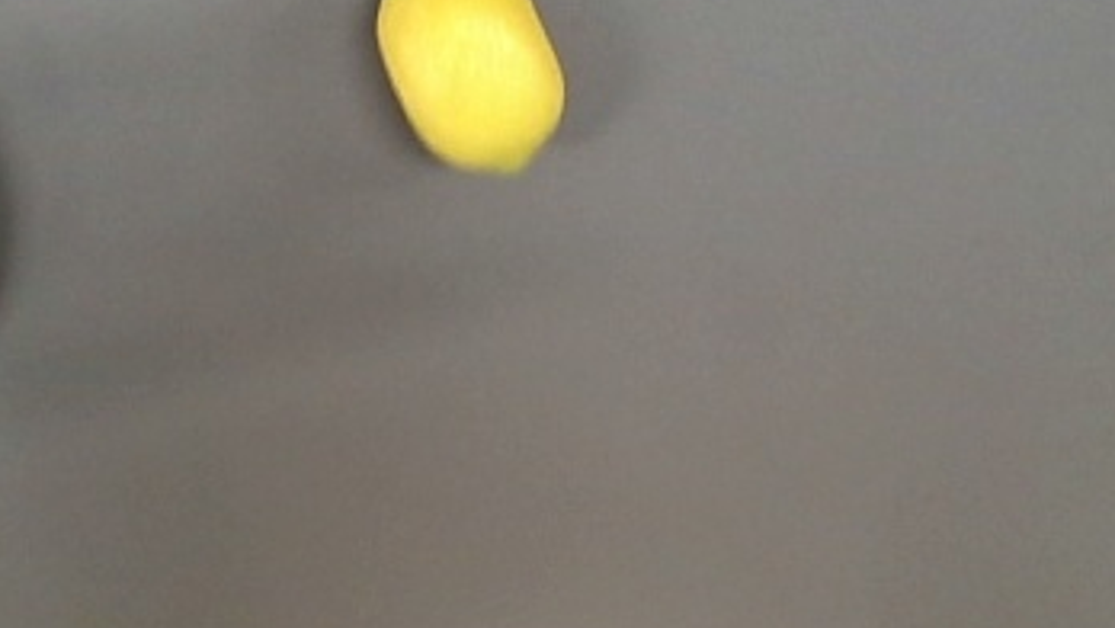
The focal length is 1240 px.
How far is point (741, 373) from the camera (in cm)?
54.1
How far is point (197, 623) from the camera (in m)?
0.583
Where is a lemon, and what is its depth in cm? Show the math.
Pixel: (472, 65)
Edges: (395, 85), (538, 22)
Apparent span = √((538 − 395)² + (85 − 22)²) = 156 px
Real span ≈ 5.8 cm
Distance from the camera = focal length × real span / apparent span = 1240 × 5.8 / 156 = 46.1 cm
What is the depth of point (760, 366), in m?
0.540
